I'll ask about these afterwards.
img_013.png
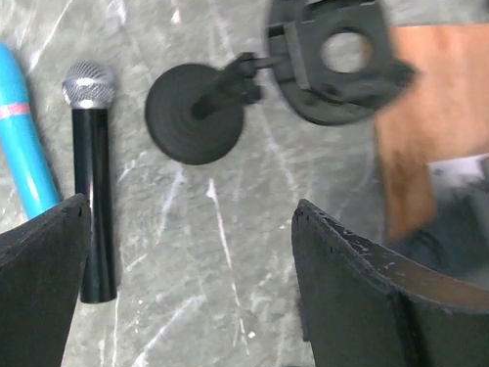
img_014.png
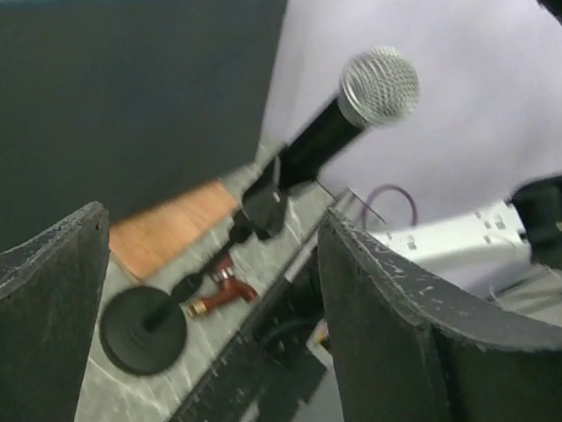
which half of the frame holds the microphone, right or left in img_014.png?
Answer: right
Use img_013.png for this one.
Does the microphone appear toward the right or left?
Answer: left
